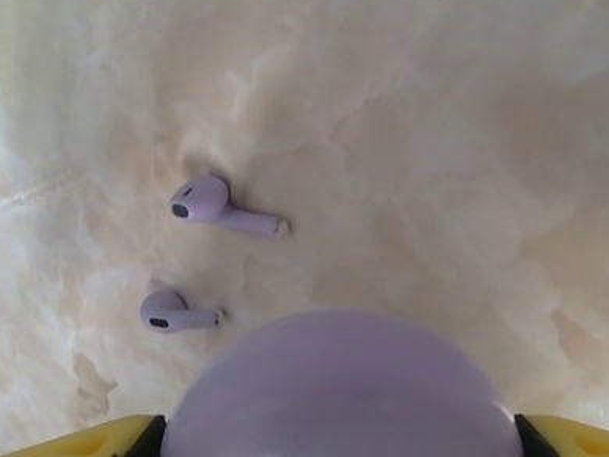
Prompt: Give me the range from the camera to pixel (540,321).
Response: 13.5 centimeters

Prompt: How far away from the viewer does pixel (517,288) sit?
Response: 13.5 centimeters

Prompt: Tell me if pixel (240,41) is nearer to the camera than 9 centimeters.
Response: no

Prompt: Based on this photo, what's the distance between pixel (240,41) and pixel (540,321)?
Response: 9.5 centimeters

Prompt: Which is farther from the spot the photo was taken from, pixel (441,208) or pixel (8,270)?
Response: pixel (8,270)

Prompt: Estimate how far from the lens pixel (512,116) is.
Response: 11.7 centimeters

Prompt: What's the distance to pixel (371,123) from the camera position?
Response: 13.7 centimeters

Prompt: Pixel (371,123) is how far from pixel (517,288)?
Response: 4.9 centimeters

